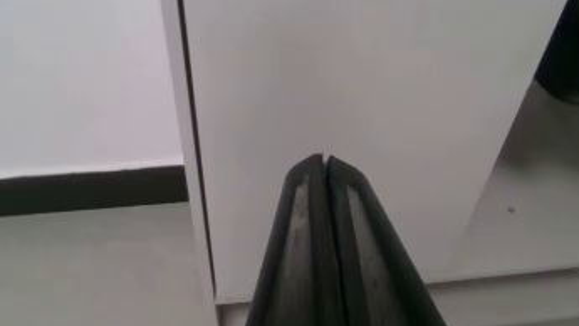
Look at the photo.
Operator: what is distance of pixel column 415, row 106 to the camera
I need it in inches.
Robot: Around 14.9 inches.
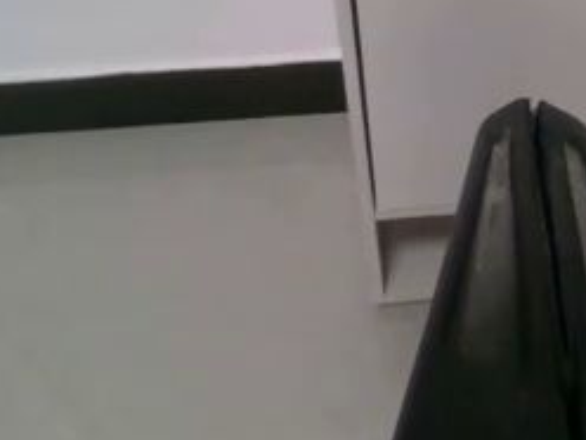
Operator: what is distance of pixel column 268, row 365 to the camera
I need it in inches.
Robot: Around 26.4 inches.
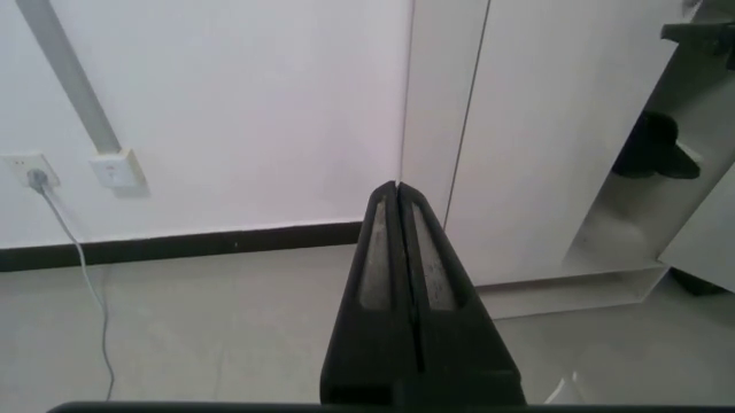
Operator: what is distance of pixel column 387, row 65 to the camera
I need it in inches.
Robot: Around 25.6 inches.
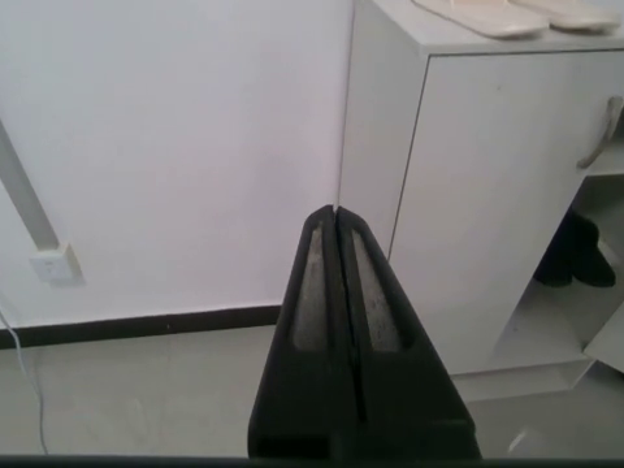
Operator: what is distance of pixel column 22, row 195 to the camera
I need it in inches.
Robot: Around 26.8 inches.
